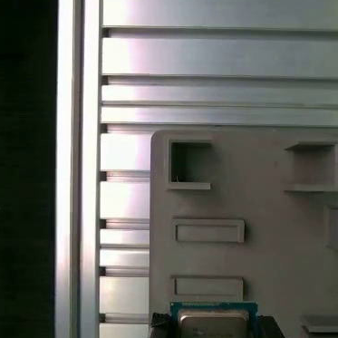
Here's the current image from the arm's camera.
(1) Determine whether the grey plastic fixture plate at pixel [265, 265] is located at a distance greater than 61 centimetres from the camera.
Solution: no
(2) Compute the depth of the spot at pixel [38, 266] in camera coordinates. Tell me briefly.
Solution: It's about 117.4 centimetres away.
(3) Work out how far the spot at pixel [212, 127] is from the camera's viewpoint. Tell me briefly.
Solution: Estimated at 29.9 centimetres.
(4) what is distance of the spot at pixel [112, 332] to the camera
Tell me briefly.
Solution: Close to 29.8 centimetres.
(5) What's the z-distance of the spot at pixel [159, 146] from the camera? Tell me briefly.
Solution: It's roughly 29.5 centimetres from the lens.
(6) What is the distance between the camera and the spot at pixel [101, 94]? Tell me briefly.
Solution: 30.7 centimetres.
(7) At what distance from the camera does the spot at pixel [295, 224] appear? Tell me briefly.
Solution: Close to 28.3 centimetres.
